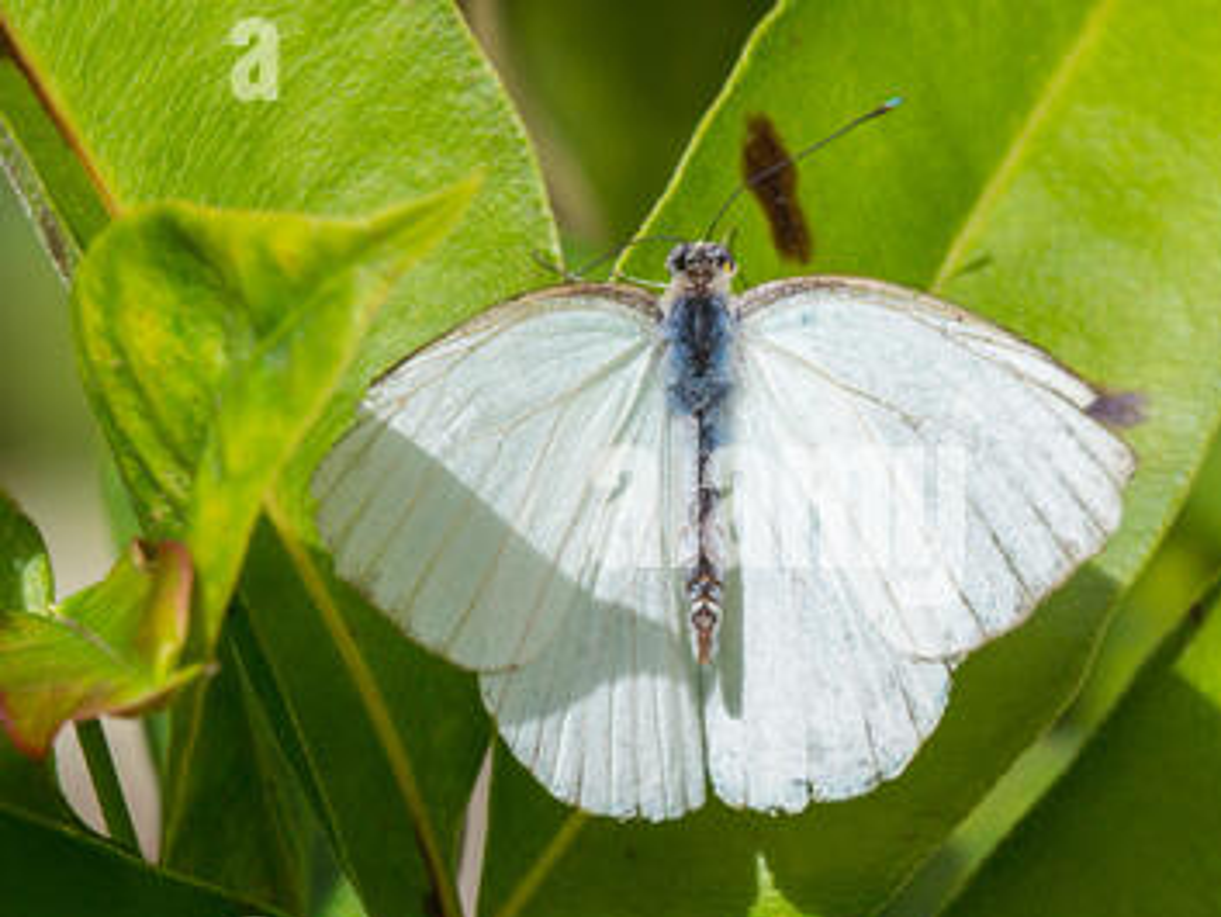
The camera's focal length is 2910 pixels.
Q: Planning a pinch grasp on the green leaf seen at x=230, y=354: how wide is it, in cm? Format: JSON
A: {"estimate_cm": 2.2}
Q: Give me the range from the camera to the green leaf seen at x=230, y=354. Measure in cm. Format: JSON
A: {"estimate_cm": 18.8}
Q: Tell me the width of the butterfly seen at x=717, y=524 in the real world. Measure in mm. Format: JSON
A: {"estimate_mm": 63}
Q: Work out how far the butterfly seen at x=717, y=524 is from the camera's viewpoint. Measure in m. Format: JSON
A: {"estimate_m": 0.240}
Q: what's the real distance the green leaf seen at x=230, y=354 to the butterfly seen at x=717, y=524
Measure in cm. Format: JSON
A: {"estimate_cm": 6.1}
